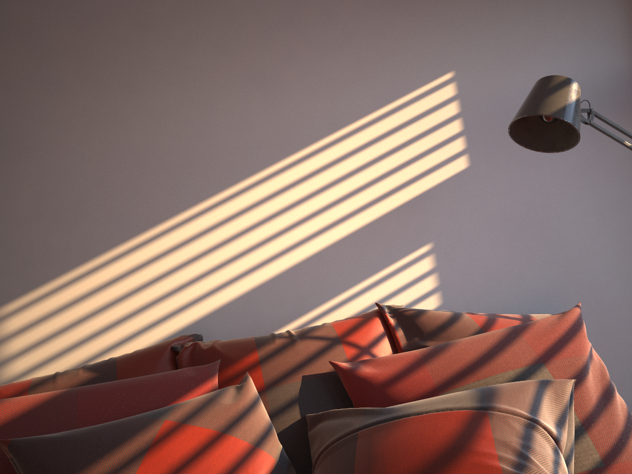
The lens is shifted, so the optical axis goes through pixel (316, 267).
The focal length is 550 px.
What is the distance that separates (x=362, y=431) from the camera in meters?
1.18

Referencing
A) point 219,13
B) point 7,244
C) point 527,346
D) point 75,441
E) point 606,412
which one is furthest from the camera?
point 219,13

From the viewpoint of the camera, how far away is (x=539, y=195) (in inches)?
82.9

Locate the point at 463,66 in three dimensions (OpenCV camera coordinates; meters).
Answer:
(0.57, -0.77, 2.11)

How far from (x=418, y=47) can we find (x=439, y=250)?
0.78 metres

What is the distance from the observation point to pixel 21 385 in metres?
1.60

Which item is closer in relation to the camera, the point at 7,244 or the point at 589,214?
the point at 7,244

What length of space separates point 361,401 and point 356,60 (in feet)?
4.22

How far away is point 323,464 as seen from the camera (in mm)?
1195

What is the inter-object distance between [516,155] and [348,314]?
2.94ft

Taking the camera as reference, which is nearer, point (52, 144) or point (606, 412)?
point (606, 412)

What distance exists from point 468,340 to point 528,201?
0.85m

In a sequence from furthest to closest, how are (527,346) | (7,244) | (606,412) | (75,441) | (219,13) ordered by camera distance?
(219,13) → (7,244) → (527,346) → (606,412) → (75,441)

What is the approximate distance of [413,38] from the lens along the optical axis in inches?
82.3

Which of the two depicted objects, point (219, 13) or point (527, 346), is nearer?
point (527, 346)

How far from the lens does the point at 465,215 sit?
206cm

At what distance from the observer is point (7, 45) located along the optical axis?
1897 mm

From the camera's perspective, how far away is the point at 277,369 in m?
1.57

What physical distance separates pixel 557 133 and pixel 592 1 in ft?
3.18

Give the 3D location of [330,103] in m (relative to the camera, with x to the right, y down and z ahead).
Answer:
(0.05, -0.61, 2.03)

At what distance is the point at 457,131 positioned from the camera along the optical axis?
2.08 metres

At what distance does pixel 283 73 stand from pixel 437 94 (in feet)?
1.94

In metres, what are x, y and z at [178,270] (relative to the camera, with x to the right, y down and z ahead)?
(-0.48, 0.01, 1.91)
